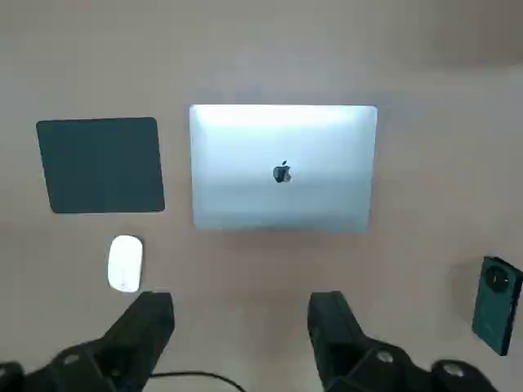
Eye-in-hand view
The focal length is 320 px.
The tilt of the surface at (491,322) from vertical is 7°.
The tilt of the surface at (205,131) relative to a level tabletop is 2°.
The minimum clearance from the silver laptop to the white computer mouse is 0.10 meters.
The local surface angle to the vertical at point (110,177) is 90°.
